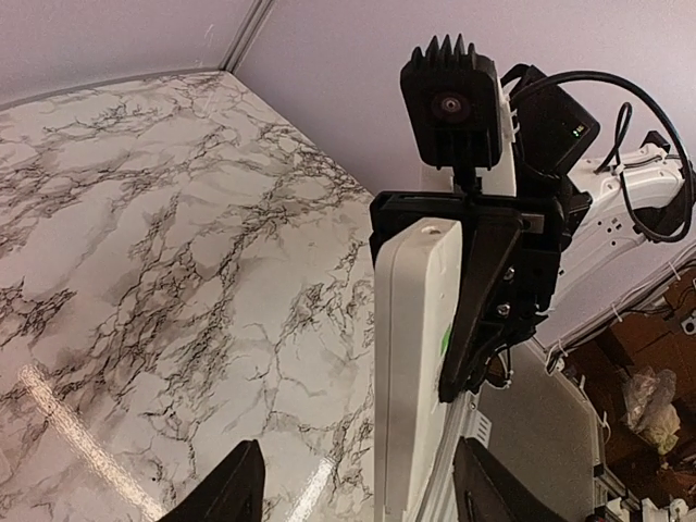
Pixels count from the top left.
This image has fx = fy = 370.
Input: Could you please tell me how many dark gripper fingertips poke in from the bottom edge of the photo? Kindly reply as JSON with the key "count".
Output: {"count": 2}
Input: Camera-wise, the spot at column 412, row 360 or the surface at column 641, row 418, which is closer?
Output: the spot at column 412, row 360
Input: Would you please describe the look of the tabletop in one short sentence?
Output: The tabletop is white with a dark-veined marble pattern.
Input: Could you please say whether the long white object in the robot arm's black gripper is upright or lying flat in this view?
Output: Upright
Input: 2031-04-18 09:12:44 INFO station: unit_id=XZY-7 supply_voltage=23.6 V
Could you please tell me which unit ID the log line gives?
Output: XZY-7
